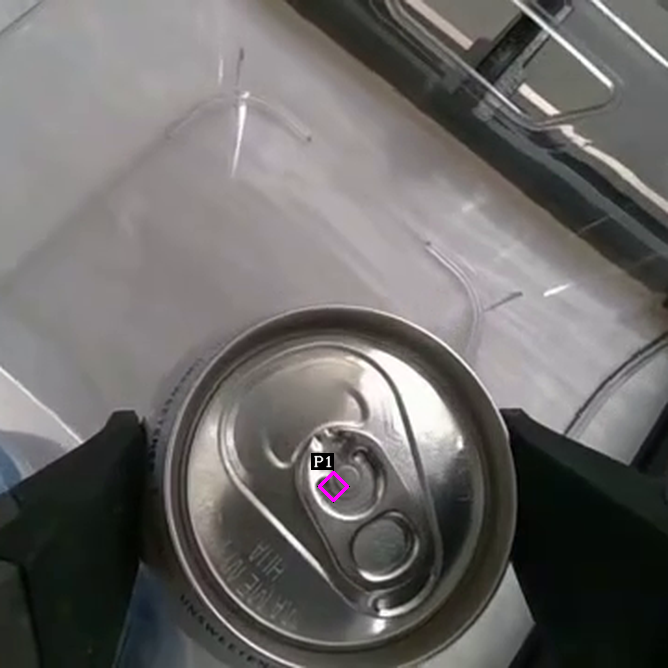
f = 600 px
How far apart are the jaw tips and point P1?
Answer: 2.3 centimetres
